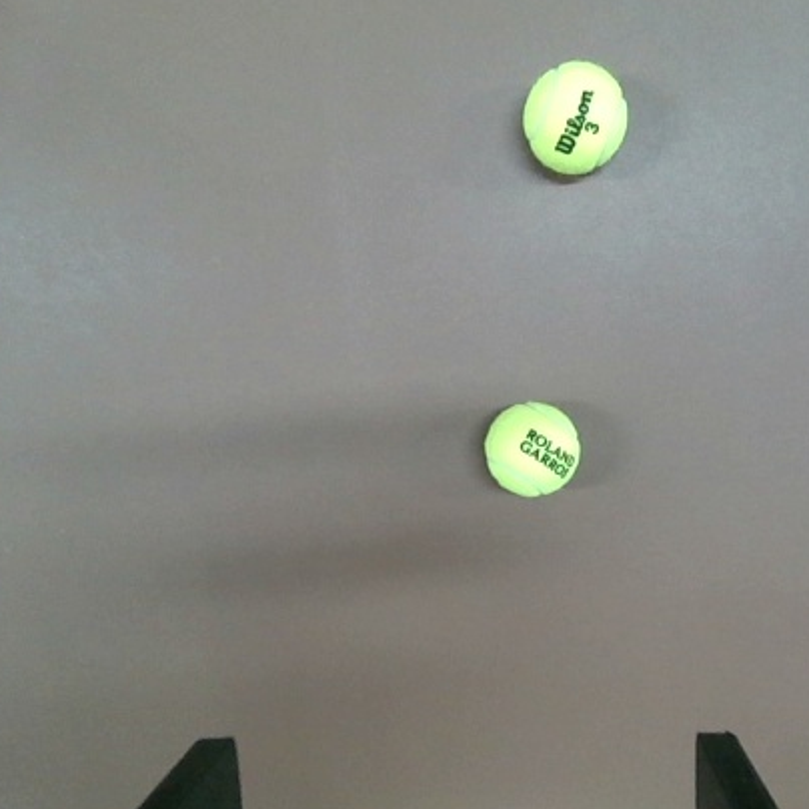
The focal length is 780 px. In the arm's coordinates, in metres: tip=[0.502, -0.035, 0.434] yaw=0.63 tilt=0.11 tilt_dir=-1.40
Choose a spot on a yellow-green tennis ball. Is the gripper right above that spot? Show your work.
Yellow-green tennis ball: pixel (575, 111)
Spot straight below the gripper: (524, 433)
Gap right in the image ≈ 0.036 m
Gap up in the image ≈ 0.209 m
Image right, in the arm's axes = (cos(yaw), sin(yaw)) = (cos(0.63), sin(0.63)) = (0.808, 0.589)
Image up, in the arm's axes = (-sin(yaw), cos(yaw)) = (-0.589, 0.808)
Move = gap right * image right + gap up * image up = 0.036 * (0.808, 0.589) + 0.209 * (-0.589, 0.808) = (-0.094, 0.190) m
Target = tip + move = (0.502, -0.035) + (-0.094, 0.190) = (0.408, 0.155) m
Length of the move = sqrt((-0.094)^2 + 0.190^2) = 0.212 m
Lined up (within 0.02 m)? 0.212 >= 0.02, so no
